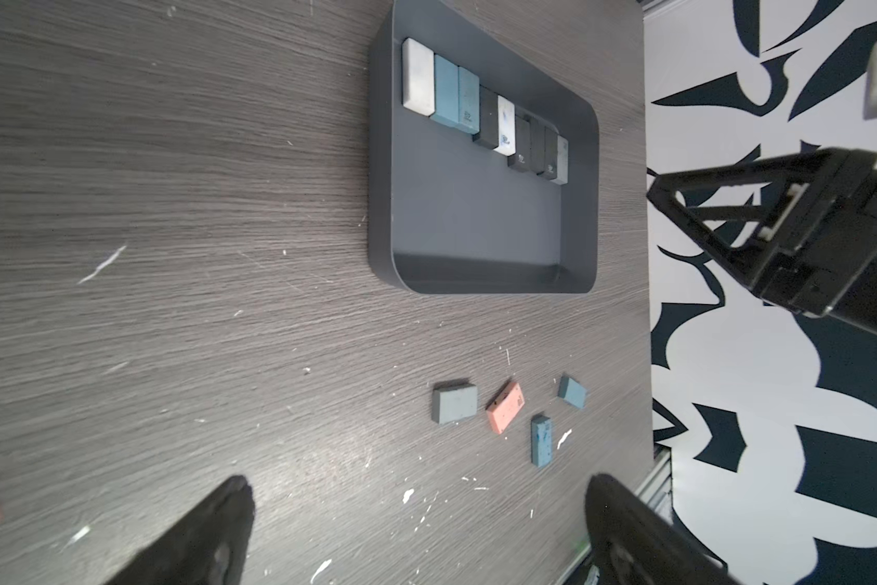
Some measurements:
Q1. From the fingertips, how would one move along the gripper's axes to arrive at the white eraser @ (419, 57)?
(A) 1 centimetre to the right / 12 centimetres down / 24 centimetres forward
(B) 1 centimetre to the right / 12 centimetres up / 24 centimetres forward
A1. B

Q2. find the forward offset of the blue eraser @ (540, 423) from the fingertips along the gripper's axis
(A) 8 centimetres
(B) 22 centimetres
(C) 35 centimetres
(D) 14 centimetres
A2. B

Q3. Which way to the pink eraser @ (506, 406) from the tool tip, left or right?
(A) left
(B) right
A3. B

Q4. Give the along-axis distance from the fingertip plane to the grey eraser @ (454, 401).
(A) 8 centimetres
(B) 16 centimetres
(C) 32 centimetres
(D) 64 centimetres
A4. B

Q5. Where's the blue eraser @ (540, 423) relative to the claw, left or right?
(A) left
(B) right
A5. B

